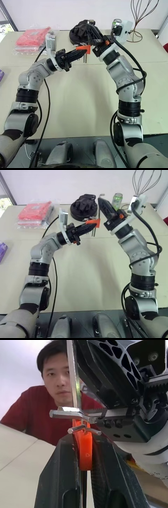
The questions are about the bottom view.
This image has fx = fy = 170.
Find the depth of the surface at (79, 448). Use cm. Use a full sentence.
In camera coordinates, the surface at (79, 448) has a depth of 8 cm.
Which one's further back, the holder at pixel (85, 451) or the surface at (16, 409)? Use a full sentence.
When the holder at pixel (85, 451) and the surface at (16, 409) are compared by camera distance, the farther is the surface at (16, 409).
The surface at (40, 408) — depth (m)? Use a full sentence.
In this image, the depth of the surface at (40, 408) is roughly 0.75 m.
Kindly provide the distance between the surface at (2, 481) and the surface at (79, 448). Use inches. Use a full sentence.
The distance of the surface at (2, 481) from the surface at (79, 448) is about 13 in.
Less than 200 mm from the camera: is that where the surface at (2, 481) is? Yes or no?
no
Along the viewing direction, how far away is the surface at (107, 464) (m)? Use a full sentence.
The range from the camera to the surface at (107, 464) is 0.07 m.
